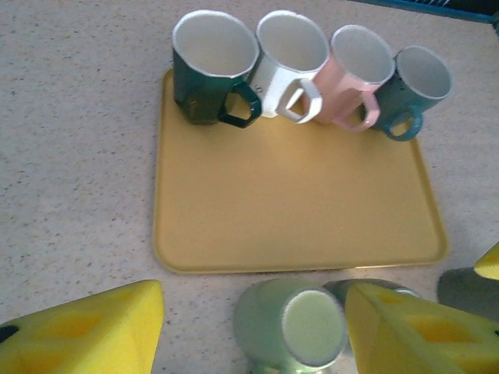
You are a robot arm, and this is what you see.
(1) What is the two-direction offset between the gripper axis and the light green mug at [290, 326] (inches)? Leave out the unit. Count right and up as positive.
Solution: [1.1, -4.9]
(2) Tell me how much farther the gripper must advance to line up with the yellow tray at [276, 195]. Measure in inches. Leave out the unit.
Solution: 10.3
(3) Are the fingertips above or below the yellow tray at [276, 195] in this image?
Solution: below
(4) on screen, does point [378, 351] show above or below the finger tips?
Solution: below
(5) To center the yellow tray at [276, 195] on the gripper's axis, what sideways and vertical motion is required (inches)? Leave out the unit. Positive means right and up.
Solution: [1.1, -4.2]
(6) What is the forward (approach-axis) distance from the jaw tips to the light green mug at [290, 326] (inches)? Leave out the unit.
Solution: 3.4
